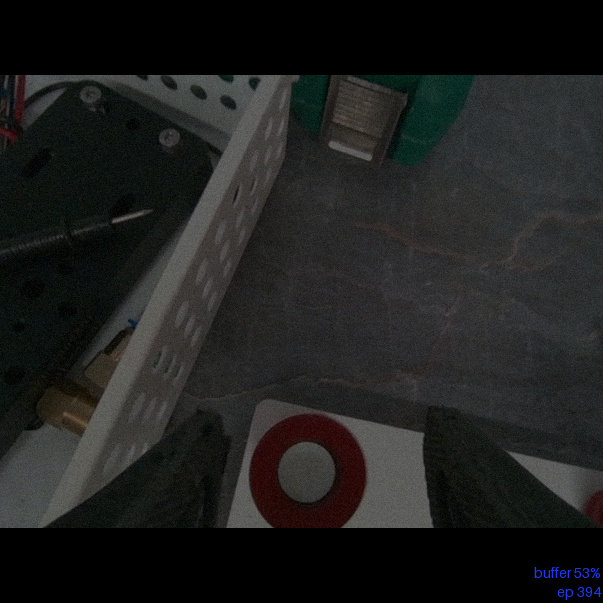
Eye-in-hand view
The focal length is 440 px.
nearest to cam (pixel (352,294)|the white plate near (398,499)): white plate near (398,499)
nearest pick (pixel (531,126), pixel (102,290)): pixel (102,290)
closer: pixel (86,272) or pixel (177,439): pixel (177,439)
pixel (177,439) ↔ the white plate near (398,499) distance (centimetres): 11
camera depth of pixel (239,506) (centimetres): 16
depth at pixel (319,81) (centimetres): 19
